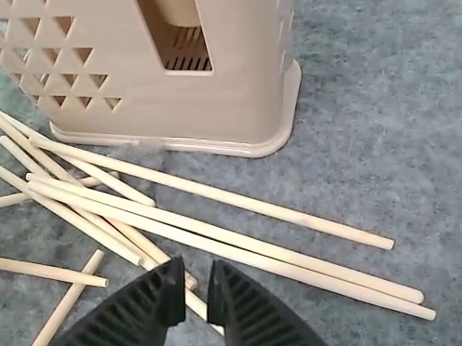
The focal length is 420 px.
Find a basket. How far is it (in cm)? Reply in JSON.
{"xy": [215, 101], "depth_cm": 18.9}
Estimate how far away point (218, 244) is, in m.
0.191
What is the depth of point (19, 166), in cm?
24.3
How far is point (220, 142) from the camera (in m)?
0.215
